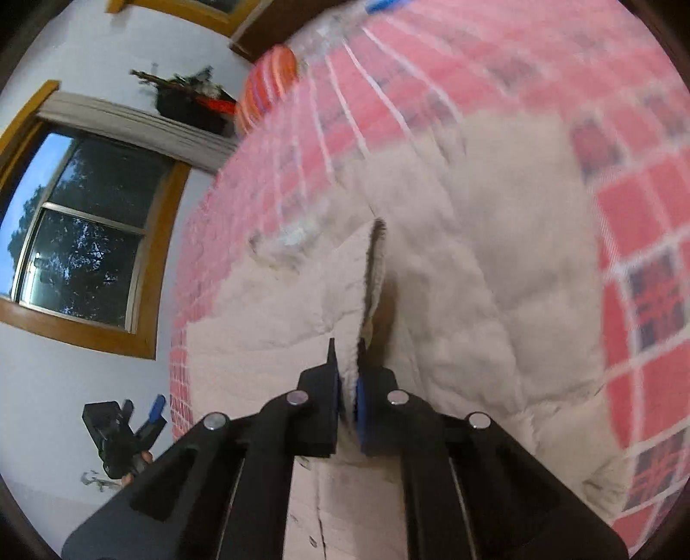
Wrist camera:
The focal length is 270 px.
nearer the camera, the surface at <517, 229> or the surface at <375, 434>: the surface at <375, 434>
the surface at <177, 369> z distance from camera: 65.5 centimetres
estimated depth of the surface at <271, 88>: 100.0 centimetres
